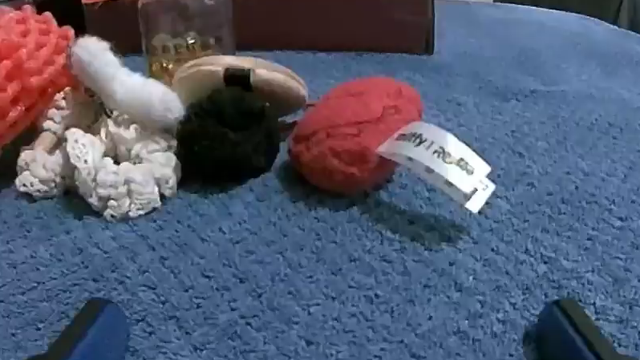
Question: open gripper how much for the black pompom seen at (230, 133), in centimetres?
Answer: Around 3.5 centimetres

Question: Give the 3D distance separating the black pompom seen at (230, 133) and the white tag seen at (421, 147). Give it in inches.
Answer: Around 2.4 inches

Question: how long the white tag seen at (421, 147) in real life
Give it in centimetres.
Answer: Around 3.2 centimetres

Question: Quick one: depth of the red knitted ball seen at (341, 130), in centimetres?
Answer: Around 14.8 centimetres

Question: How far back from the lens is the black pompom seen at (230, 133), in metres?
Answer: Around 0.153 metres

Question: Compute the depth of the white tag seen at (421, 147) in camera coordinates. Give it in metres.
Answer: Around 0.133 metres

